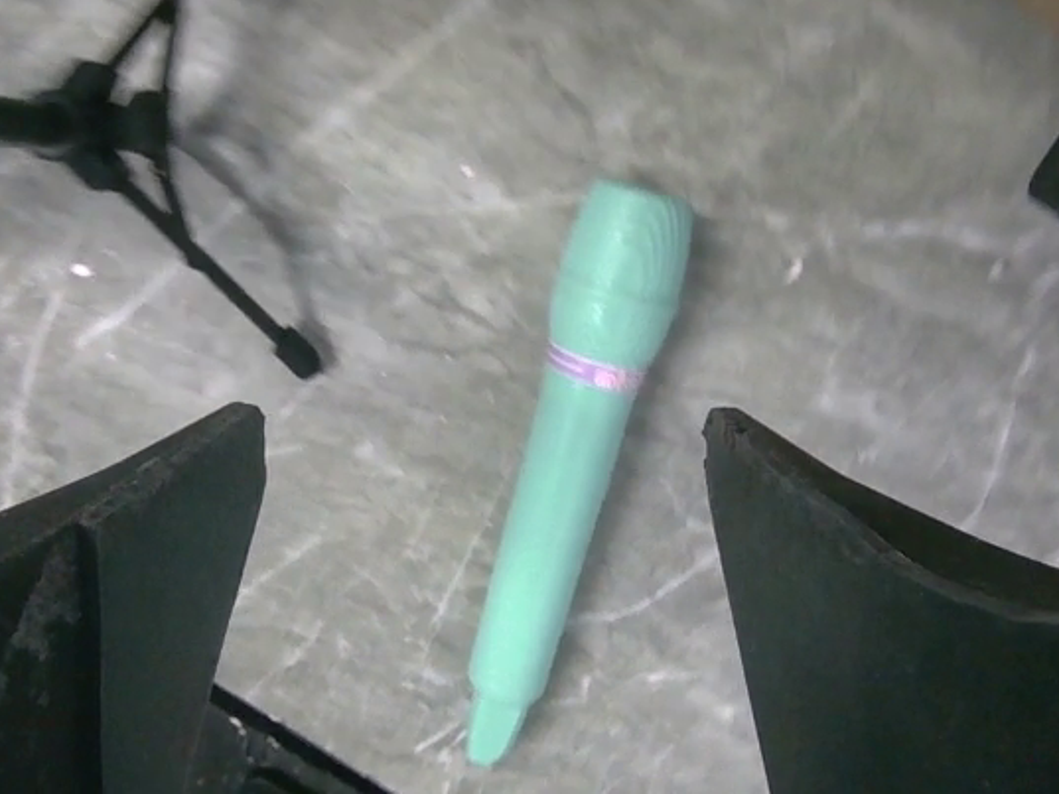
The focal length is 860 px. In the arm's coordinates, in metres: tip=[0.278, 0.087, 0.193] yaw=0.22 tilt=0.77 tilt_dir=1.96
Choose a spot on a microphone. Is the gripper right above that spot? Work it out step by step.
Microphone: pixel (588, 420)
Spot straight below the gripper: (566, 319)
Offset right in the image ≈ 0.008 m
Offset up in the image ≈ -0.036 m
Image right, in the arm's axes = (cos(yaw), sin(yaw)) = (cos(0.22), sin(0.22)) = (0.976, 0.218)
Image up, in the arm's axes = (-sin(yaw), cos(yaw)) = (-0.218, 0.976)
Move = offset right * image right + offset up * image up = 0.008 * (0.976, 0.218) + (-0.036) * (-0.218, 0.976) = (0.016, -0.033) m
Target = tip + move = (0.278, 0.087) + (0.016, -0.033) = (0.294, 0.054) m
Distance to move = sqrt(0.016^2 + (-0.033)^2) = 0.037 m
Lined up (within 0.02 m)? 0.037 >= 0.02, so no
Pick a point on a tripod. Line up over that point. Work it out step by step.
Tripod: pixel (115, 144)
Spot straight below the gripper: (566, 319)
Offset right in the image ≈ -0.152 m
Offset up in the image ≈ 0.061 m
Image right, in the arm's axes = (cos(yaw), sin(yaw)) = (cos(0.22), sin(0.22)) = (0.976, 0.218)
Image up, in the arm's axes = (-sin(yaw), cos(yaw)) = (-0.218, 0.976)
Move = offset right * image right + offset up * image up = -0.152 * (0.976, 0.218) + 0.061 * (-0.218, 0.976) = (-0.162, 0.026) m
Target = tip + move = (0.278, 0.087) + (-0.162, 0.026) = (0.116, 0.113) m
Distance to move = sqrt((-0.162)^2 + 0.026^2) = 0.164 m
Lined up before moving (within 0.02 m)? 0.164 >= 0.02, so no
